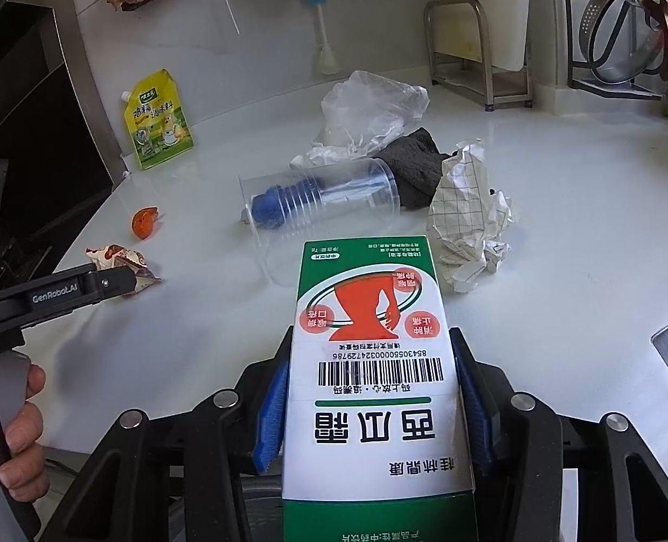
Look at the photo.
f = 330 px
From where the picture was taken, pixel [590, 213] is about 7.6 inches away.
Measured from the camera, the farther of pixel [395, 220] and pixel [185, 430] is pixel [395, 220].
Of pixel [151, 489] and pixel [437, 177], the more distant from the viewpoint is pixel [437, 177].
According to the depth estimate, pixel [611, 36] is 8.0 inches from the camera.
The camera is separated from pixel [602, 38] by 8.6 inches.
